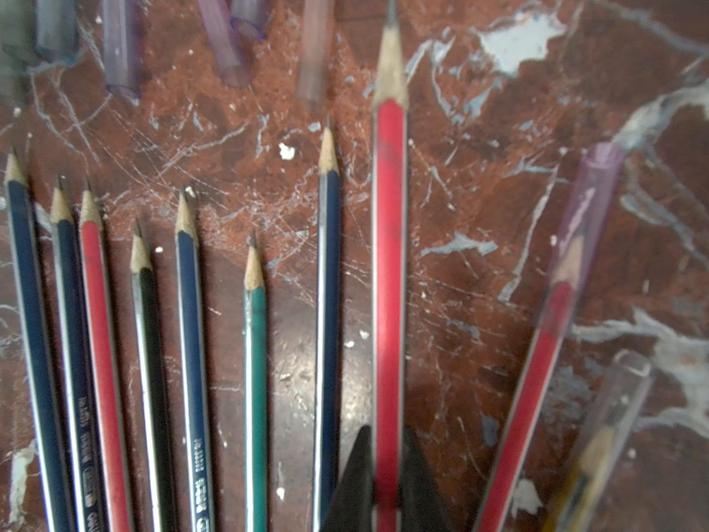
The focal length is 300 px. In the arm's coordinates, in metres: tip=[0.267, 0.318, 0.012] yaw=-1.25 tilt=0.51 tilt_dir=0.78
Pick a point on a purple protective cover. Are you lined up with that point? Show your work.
Purple protective cover: pixel (588, 217)
Spot straight below the gripper: (386, 439)
Error right in the picture ≈ 0.057 m
Error up in the picture ≈ 0.064 m
Picture right, in the arm's axes = (cos(yaw), sin(yaw)) = (cos(-1.25), sin(-1.25)) = (0.315, -0.949)
Picture up, in the arm's axes = (-sin(yaw), cos(yaw)) = (0.949, 0.315)
Move = error right × picture right + error up × picture up = 0.057 × (0.315, -0.949) + 0.064 × (0.949, 0.315) = (0.079, -0.034) m
New position = tip + move = (0.267, 0.318) + (0.079, -0.034) = (0.346, 0.284) m
Length of the move = √(0.079² + (-0.034)²) = 0.086 m
Lined up (within 0.02 m)? 0.086 ≥ 0.02, so no
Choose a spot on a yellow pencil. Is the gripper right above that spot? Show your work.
Yellow pencil: pixel (585, 464)
Spot straight below the gripper: (386, 439)
Error right in the picture ≈ 0.057 m
Error up in the picture ≈ 0.000 m
Picture right, in the arm's axes = (cos(yaw), sin(yaw)) = (cos(-1.25), sin(-1.25)) = (0.315, -0.949)
Picture up, in the arm's axes = (-sin(yaw), cos(yaw)) = (0.949, 0.315)
Move = error right × picture right + error up × picture up = 0.057 × (0.315, -0.949) + 0.000 × (0.949, 0.315) = (0.018, -0.054) m
New position = tip + move = (0.267, 0.318) + (0.018, -0.054) = (0.285, 0.264) m
Length of the move = √(0.018² + (-0.054)²) = 0.057 m
Lined up (within 0.02 m)? 0.057 ≥ 0.02, so no
